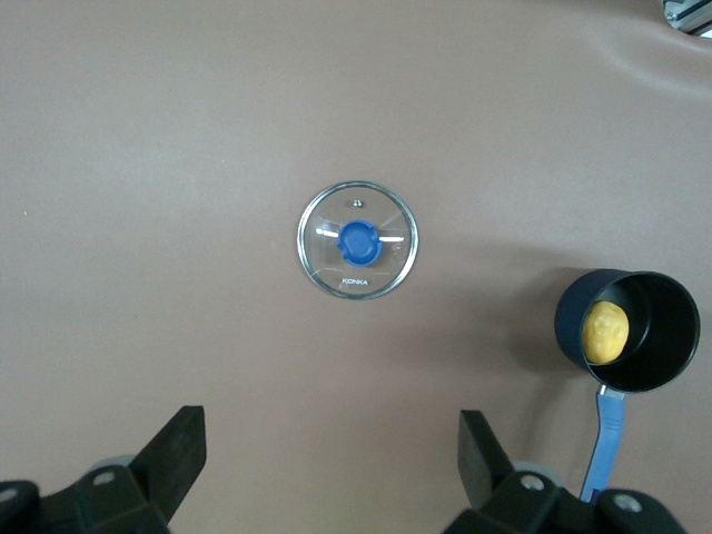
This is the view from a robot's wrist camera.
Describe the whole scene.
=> A plain beige surface holds a round glass lid with a blue knob near the middle and a dark pot with a blue handle on the right. A rounded yellow object is inside the pot. Black gripper parts reach in from the bottom edge, and part of a metallic object shows in the top right corner.
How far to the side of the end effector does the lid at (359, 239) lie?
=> Right by 1.0 cm
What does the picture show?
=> A glass lid with a blue knob and a dark pot holding a yellow object sit on a plain beige surface, with black gripper parts at the bottom edge.
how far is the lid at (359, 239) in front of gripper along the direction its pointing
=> ~41.3 cm
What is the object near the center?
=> It is a round, clear glass lid with a blue knob.
